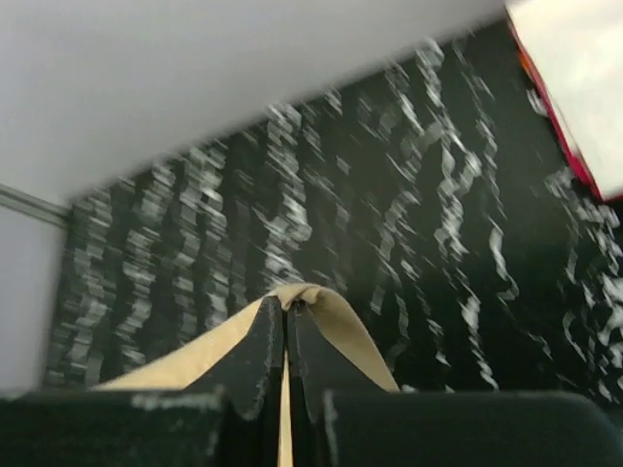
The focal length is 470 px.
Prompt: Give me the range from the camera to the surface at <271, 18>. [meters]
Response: Around 0.551 meters.

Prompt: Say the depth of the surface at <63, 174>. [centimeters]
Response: 82.4 centimeters.

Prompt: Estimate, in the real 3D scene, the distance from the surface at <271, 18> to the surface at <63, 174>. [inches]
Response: 19.7 inches or so.

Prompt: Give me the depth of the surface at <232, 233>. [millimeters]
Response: Close to 658 millimeters.

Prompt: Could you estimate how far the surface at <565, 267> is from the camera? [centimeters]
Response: The surface at <565, 267> sits about 44.0 centimeters away.

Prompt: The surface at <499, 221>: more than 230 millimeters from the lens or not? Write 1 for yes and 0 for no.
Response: 1

